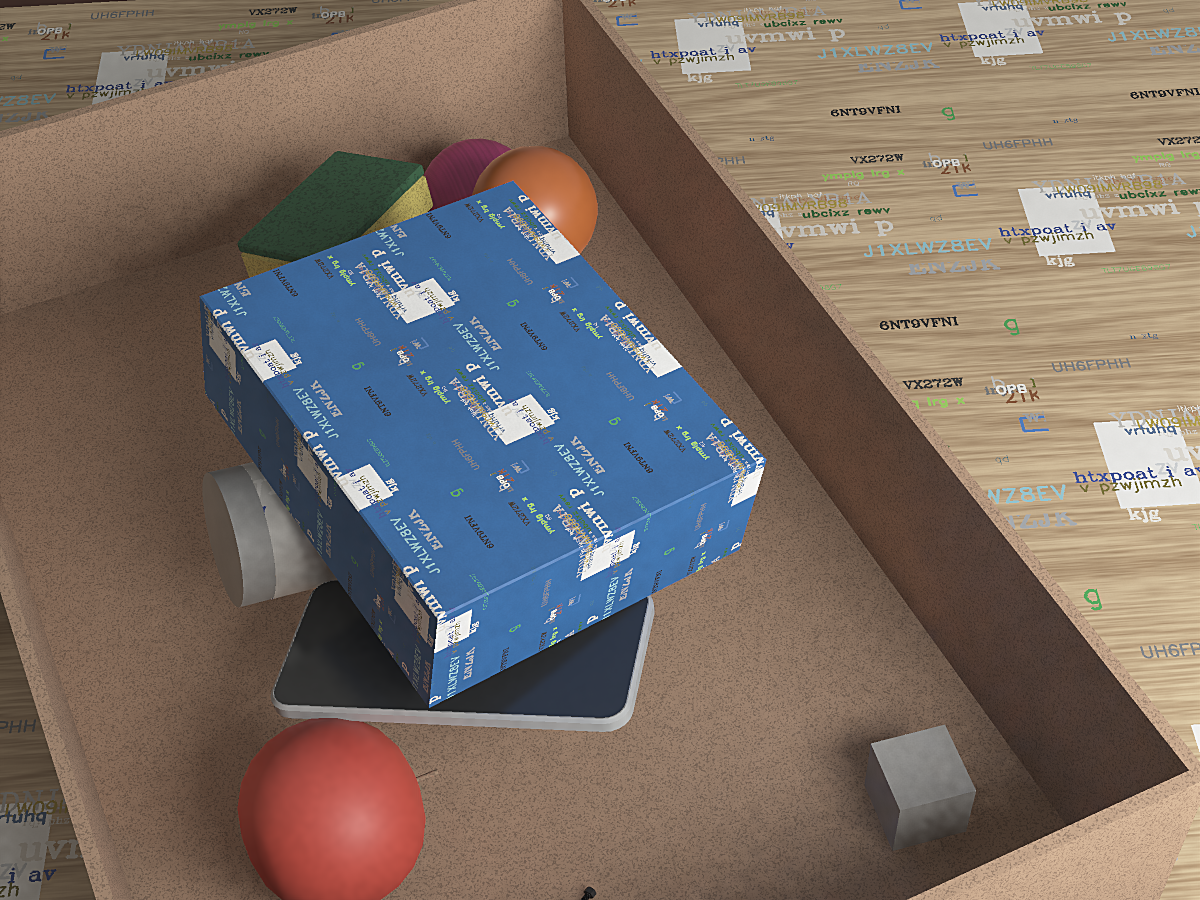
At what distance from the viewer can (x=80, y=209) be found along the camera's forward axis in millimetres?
1031

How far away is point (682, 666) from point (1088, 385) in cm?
29.1

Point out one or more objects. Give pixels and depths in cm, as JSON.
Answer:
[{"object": "box", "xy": [475, 434], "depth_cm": 76.7}]

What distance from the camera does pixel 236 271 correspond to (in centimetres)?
107.6

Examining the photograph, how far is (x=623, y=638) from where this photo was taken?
0.789m

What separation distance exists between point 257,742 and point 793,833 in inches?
9.92

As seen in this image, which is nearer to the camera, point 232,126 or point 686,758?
point 686,758

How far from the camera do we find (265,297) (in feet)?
2.634

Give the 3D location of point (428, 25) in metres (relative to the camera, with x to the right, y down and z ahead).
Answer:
(-0.097, -0.241, 1.047)

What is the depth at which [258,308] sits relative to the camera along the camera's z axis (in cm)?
79.8

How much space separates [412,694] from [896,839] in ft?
0.728

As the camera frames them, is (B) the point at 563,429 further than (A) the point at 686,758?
No

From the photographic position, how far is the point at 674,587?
91.6cm

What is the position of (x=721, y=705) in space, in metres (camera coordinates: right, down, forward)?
(0.057, 0.120, 0.869)

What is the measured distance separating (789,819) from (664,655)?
10.5 cm

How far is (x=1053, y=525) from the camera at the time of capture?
940 millimetres

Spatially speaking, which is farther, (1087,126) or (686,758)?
(1087,126)

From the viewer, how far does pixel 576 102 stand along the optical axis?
3.656 ft
